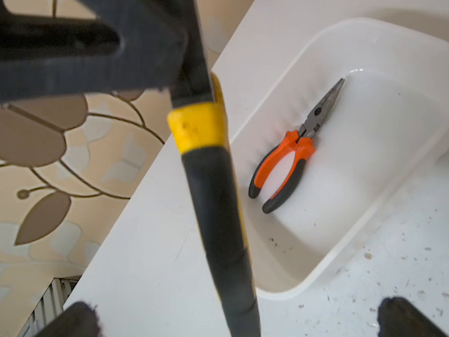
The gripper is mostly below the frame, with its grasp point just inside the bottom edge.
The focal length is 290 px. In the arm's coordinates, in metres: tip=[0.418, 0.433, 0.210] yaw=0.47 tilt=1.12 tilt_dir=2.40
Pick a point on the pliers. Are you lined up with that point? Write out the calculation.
Pliers: pixel (296, 141)
Where the gripper would land if lowered straight down: (260, 322)
Gap right in the picture ≈ -0.043 m, after correcting for the viewing angle (in raw pixels, the point is right of the landing spot)
Gap up in the picture ≈ 0.179 m
Picture right, in the arm's axes = (cos(yaw), sin(yaw)) = (cos(0.47), sin(0.47)) = (0.892, 0.453)
Picture up, in the arm's axes = (-sin(yaw), cos(yaw)) = (-0.453, 0.892)
Move = gap right · picture right + gap up · picture up = -0.043 · (0.892, 0.453) + 0.179 · (-0.453, 0.892) = (-0.119, 0.140) m
Goal = tip + move = (0.418, 0.433) + (-0.119, 0.140) = (0.299, 0.573) m
Length of the move = √((-0.119)² + 0.140²) = 0.184 m
Lined up (within 0.02 m)? 0.184 ≥ 0.02, so no
